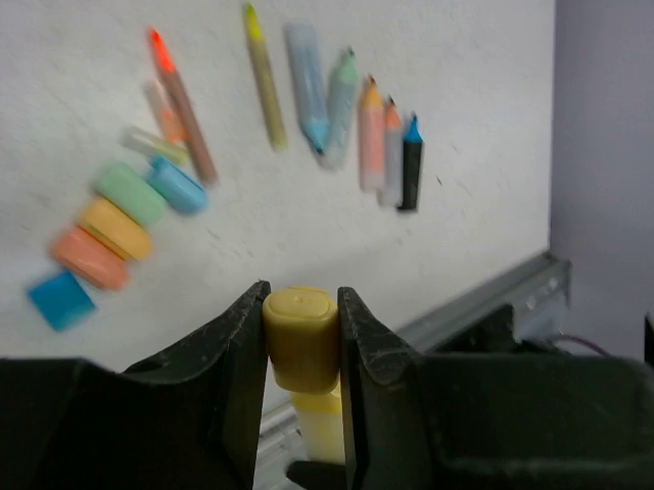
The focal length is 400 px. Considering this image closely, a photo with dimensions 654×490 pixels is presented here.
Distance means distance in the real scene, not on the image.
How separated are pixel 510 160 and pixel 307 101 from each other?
0.346 metres

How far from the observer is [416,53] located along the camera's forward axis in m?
0.404

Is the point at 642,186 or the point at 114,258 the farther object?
the point at 642,186

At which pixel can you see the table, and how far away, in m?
[480,92], 0.478 m

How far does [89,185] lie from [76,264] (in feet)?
0.168

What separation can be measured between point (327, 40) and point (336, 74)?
0.095 ft

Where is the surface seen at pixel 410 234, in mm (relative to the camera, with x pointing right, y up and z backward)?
(100, 16, -442)

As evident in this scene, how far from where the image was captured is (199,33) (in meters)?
0.276

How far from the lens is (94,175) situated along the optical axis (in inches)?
9.93

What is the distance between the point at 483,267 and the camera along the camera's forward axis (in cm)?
54.3

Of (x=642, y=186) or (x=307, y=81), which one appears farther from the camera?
(x=642, y=186)

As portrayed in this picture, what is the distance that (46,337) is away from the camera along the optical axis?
0.250 m

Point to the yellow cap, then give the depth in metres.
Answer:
(300, 322), 0.109 metres

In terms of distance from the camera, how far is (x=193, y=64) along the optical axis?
0.910ft

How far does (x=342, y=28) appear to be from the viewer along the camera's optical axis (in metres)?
0.346

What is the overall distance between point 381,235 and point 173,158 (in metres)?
0.222

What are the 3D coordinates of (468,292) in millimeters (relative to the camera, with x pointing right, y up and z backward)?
(198, -58, -531)

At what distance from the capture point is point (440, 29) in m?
0.420

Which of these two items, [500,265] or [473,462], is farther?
[500,265]
